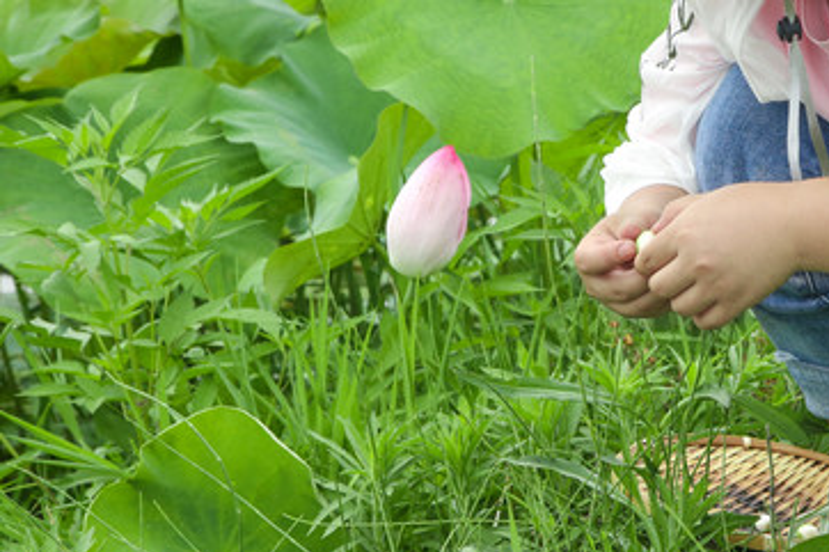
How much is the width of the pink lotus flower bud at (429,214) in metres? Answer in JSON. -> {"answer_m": 0.07}
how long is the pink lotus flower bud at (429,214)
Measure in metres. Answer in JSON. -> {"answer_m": 0.12}
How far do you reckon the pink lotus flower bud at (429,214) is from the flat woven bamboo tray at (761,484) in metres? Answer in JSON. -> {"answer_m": 0.42}
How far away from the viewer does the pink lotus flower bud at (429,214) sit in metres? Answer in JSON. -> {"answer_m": 2.06}
